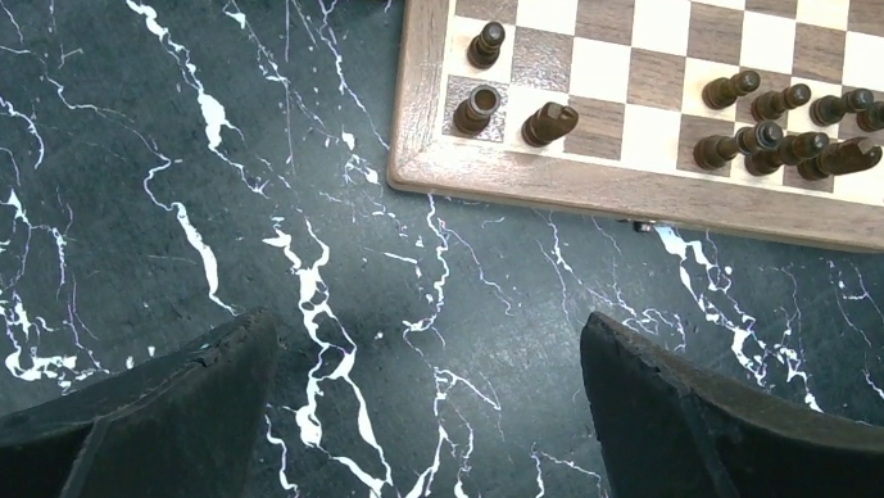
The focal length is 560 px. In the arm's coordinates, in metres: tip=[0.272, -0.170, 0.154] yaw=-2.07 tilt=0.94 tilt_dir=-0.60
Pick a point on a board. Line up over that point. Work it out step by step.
Board: pixel (635, 19)
Where the gripper would land: (390, 306)
Offset right in the image ≈ 0.121 m
Offset up in the image ≈ 0.147 m
Image right, in the arm's axes = (cos(yaw), sin(yaw)) = (cos(-2.07), sin(-2.07)) = (-0.479, -0.878)
Image up, in the arm's axes = (-sin(yaw), cos(yaw)) = (0.878, -0.479)
Move = offset right · image right + offset up · image up = 0.121 · (-0.479, -0.878) + 0.147 · (0.878, -0.479) = (0.071, -0.177) m
Goal = tip + move = (0.272, -0.170) + (0.071, -0.177) = (0.343, -0.347) m
Distance to move = √(0.071² + (-0.177)²) = 0.191 m
Lined up before moving (within 0.02 m)? 0.191 ≥ 0.02, so no
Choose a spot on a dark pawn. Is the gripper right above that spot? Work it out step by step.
Dark pawn: pixel (722, 90)
Where the gripper would land: (390, 306)
Offset right in the image ≈ 0.162 m
Offset up in the image ≈ 0.109 m
Image right, in the arm's axes = (cos(yaw), sin(yaw)) = (cos(-2.07), sin(-2.07)) = (-0.479, -0.878)
Image up, in the arm's axes = (-sin(yaw), cos(yaw)) = (0.878, -0.479)
Move = offset right · image right + offset up · image up = 0.162 · (-0.479, -0.878) + 0.109 · (0.878, -0.479) = (0.018, -0.194) m
Goal = tip + move = (0.272, -0.170) + (0.018, -0.194) = (0.290, -0.364) m
Distance to move = √(0.018² + (-0.194)²) = 0.195 m
Lined up (within 0.02 m)? 0.195 ≥ 0.02, so no
